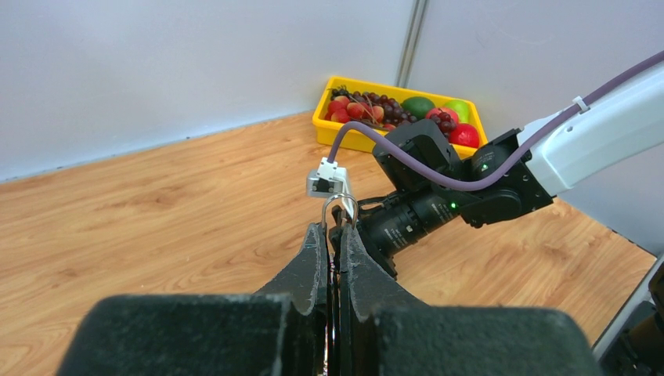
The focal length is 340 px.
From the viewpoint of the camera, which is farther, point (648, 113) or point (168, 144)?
point (168, 144)

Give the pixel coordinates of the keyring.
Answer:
(342, 207)

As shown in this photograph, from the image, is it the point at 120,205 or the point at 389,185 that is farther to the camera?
the point at 389,185

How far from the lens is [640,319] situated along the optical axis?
478 millimetres

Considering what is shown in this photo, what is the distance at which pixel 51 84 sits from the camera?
1.749 ft

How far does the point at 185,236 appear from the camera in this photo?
50.8cm

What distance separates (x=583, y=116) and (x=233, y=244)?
17.71 inches

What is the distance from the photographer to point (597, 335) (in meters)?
0.463

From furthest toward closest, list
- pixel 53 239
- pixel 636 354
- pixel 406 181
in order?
1. pixel 53 239
2. pixel 636 354
3. pixel 406 181

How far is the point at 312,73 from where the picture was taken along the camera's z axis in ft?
2.698

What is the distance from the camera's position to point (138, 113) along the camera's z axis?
0.637 m

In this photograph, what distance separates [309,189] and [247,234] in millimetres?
196

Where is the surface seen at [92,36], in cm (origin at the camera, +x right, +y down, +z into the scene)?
(-39.0, -24.6, 53.0)

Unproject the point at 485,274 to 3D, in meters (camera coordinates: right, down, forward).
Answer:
(0.228, 0.129, 0.522)

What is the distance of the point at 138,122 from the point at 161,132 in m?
0.047

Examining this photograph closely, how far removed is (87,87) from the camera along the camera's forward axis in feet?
1.849

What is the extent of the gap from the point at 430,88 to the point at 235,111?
1.788 feet

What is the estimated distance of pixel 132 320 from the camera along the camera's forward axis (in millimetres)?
32
